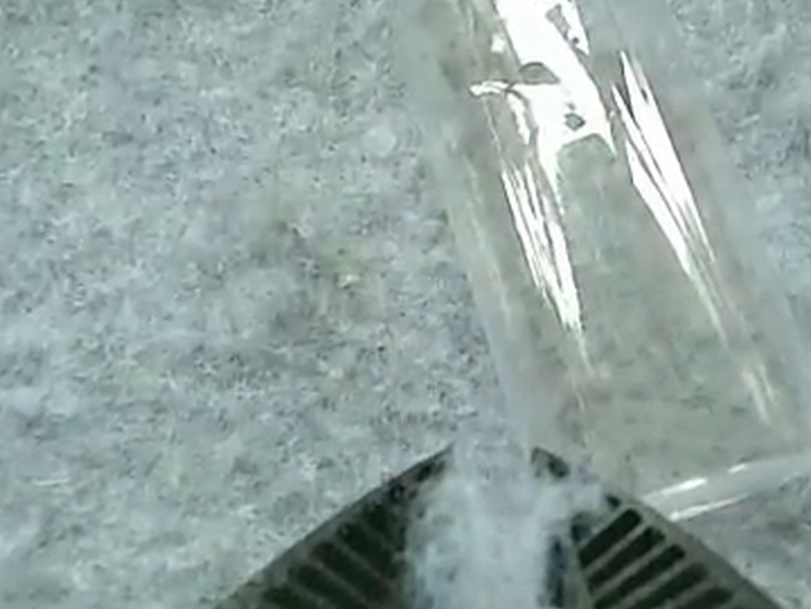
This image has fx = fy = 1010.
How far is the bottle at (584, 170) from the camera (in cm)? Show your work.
Actual size: about 4.8 cm
Endpoints: (449, 222), (712, 121)
Size in the image = sqrt((712 - 449)^2 + (222 - 121)^2) = 282 px
Depth = focal length * actual size / size in the image = 1010 * 4.8 / 282 = 17.2 cm
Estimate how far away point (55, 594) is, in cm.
16.5
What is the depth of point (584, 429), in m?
0.164
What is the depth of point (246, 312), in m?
0.174
